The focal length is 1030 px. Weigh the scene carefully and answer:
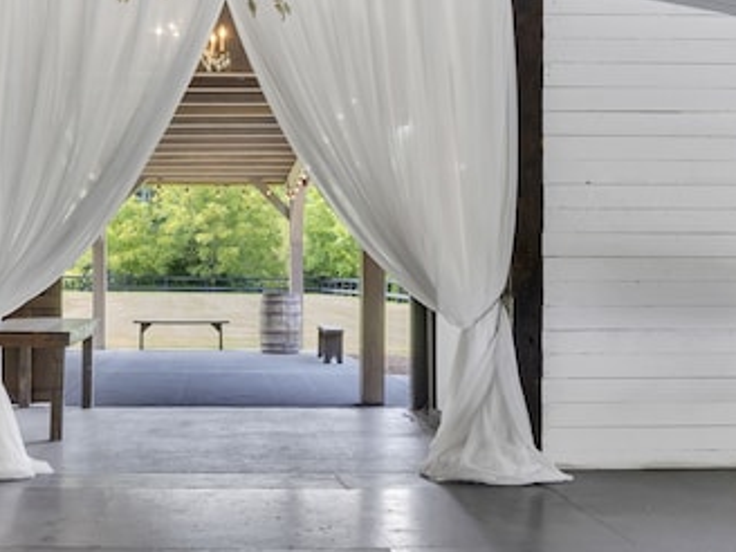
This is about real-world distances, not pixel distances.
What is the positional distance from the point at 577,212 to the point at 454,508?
1.89 m

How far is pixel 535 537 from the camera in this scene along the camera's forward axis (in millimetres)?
4366

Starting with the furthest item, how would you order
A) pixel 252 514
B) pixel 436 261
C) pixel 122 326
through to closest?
pixel 122 326 → pixel 436 261 → pixel 252 514

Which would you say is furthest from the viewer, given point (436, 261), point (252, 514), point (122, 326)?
point (122, 326)

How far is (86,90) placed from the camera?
5.17m

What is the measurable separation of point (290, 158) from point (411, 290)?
7.51 metres

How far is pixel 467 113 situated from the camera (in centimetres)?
551

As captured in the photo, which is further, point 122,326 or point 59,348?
point 122,326

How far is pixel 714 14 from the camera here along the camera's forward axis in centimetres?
588

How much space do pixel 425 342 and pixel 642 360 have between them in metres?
2.16

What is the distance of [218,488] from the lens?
5078 millimetres

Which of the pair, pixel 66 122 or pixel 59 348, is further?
pixel 59 348

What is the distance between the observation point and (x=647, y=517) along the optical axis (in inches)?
188

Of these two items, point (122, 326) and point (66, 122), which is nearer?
point (66, 122)

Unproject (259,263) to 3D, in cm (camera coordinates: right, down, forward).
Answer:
(-290, -33, 2715)

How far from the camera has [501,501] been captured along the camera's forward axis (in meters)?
4.99

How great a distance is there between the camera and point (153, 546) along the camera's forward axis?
4.01m

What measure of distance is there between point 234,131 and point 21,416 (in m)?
4.54

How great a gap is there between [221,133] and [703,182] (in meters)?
6.21

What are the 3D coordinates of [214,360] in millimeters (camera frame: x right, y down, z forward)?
(-1860, 1018, 12290)

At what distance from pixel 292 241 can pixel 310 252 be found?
13.9 meters

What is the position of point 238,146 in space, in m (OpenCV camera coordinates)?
(-1.51, -1.51, 11.93)

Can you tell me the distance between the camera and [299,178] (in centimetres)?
1369
